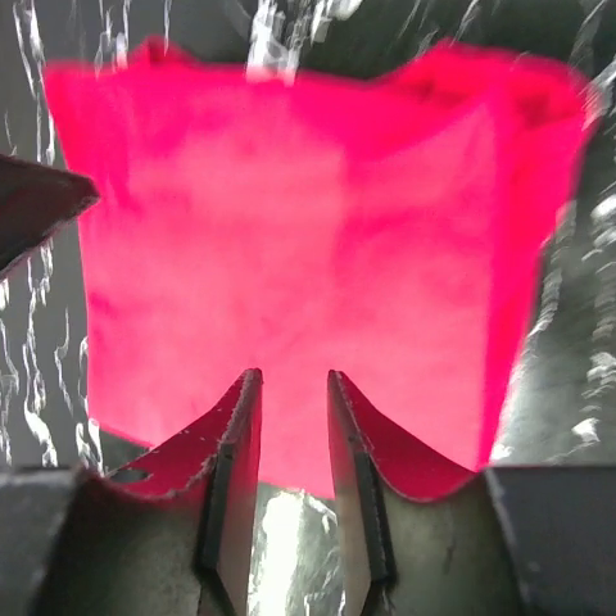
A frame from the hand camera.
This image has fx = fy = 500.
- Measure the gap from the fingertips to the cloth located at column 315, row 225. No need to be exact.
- 4 inches
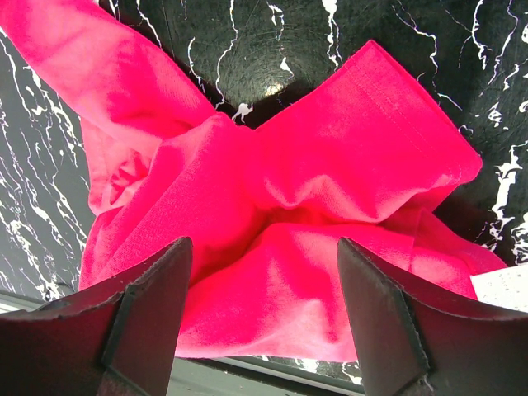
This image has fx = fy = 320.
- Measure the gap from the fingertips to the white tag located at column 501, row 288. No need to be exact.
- 5 inches
